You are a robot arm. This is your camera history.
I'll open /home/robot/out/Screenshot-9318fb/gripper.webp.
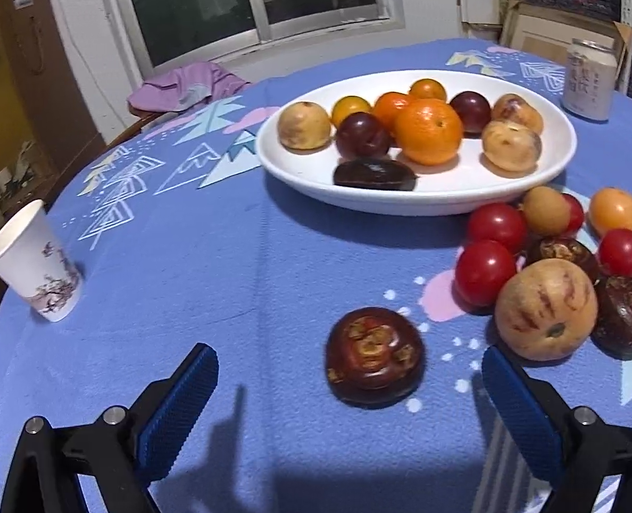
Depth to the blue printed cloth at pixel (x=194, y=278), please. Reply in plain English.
The blue printed cloth at pixel (x=194, y=278) sits about 8in away.
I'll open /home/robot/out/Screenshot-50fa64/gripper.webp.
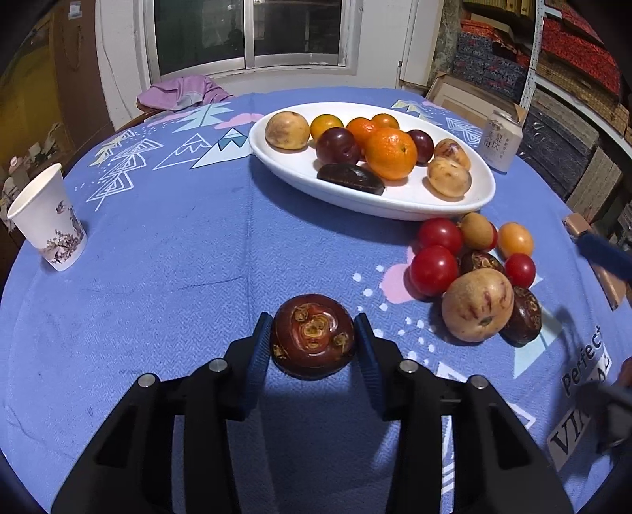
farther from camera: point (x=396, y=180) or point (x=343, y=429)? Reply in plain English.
Point (x=396, y=180) is farther.
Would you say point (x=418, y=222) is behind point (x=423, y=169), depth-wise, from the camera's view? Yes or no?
No.
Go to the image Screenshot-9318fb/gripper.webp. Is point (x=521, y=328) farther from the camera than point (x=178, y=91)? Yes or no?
No.
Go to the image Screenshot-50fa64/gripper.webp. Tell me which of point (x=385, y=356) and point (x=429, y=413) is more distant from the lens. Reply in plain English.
Point (x=385, y=356), by depth.
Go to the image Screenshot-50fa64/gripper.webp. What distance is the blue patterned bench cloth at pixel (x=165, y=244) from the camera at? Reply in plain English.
About 6in from the camera.
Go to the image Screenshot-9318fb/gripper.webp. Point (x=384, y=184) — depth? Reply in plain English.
Approximately 6in.
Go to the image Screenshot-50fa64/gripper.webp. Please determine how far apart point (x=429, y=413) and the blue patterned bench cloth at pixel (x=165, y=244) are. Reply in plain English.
It comes to 7in.
